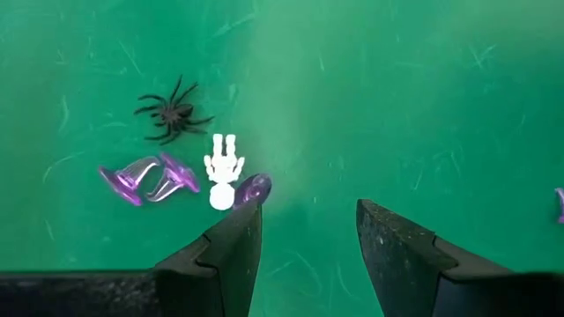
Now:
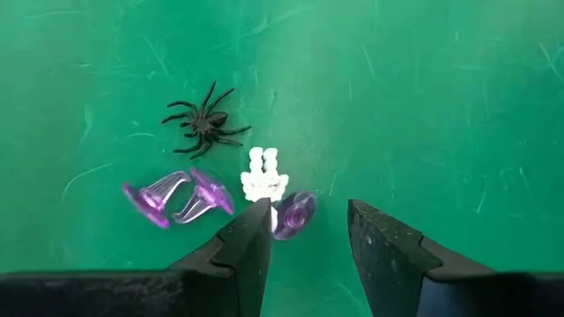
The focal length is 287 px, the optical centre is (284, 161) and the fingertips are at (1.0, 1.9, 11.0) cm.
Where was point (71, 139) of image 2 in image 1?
[50, 129]
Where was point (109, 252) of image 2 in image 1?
[88, 229]
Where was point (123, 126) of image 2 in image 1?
[98, 117]
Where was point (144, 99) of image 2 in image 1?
[118, 93]
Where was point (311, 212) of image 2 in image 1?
[267, 190]
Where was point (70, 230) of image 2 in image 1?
[52, 209]
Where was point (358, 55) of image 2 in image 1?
[310, 53]
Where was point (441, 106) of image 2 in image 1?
[383, 99]
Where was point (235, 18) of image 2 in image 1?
[200, 20]
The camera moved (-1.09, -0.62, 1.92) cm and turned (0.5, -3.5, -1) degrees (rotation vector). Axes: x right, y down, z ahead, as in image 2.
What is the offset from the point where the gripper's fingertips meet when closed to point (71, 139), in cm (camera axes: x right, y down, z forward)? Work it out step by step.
Same point in image 1: (50, 129)
Lens distortion: small
Without the rotation = (50, 129) rotated by (-0.5, 3.5, 1) degrees = (79, 129)
Parallax in y = 129 - 139 = -10 px
Pixels from centre = 129 - 161 = -32 px
Depth = (focal length × move down - pixels from centre × move ahead) / parallax = (287 × (-0.62) - (-32) × 1.92) / (-10) = (-177.94 - (-61.44)) / (-10) = -116.5 / (-10) = 11.7 cm
Right of the camera = (x - centre x) × depth / focal length = (71 - 284) × 11.7 / 287 = -8.7 cm
Down from the camera = (y - centre y) × depth / focal length = (139 - 161) × 11.7 / 287 = -0.9 cm
From the fingertips = (right, down, depth) - fingertips = (-8.7, -0.9, 11.7) - (1.0, 1.9, 11.0) = (-9.7, -2.8, 0.7) cm
Between the fingers? no
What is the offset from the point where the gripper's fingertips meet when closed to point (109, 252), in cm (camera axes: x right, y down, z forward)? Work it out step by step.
Same point in image 1: (88, 229)
Lens distortion: small
Without the rotation = (88, 229) rotated by (-0.5, 3.5, 1) degrees = (111, 226)
Parallax in y = 226 - 252 = -26 px
Pixels from centre = 226 - 161 = 65 px
Depth = (focal length × move down - pixels from centre × move ahead) / parallax = (287 × (-0.62) - 65 × 1.92) / (-26) = (-177.94 - 124.8) / (-26) = -302.74 / (-26) = 11.6 cm
Right of the camera = (x - centre x) × depth / focal length = (109 - 284) × 11.6 / 287 = -7.1 cm
Down from the camera = (y - centre y) × depth / focal length = (252 - 161) × 11.6 / 287 = 3.7 cm
From the fingertips = (right, down, depth) - fingertips = (-7.1, 3.7, 11.6) - (1.0, 1.9, 11.0) = (-8.1, 1.8, 0.6) cm
Between the fingers? no
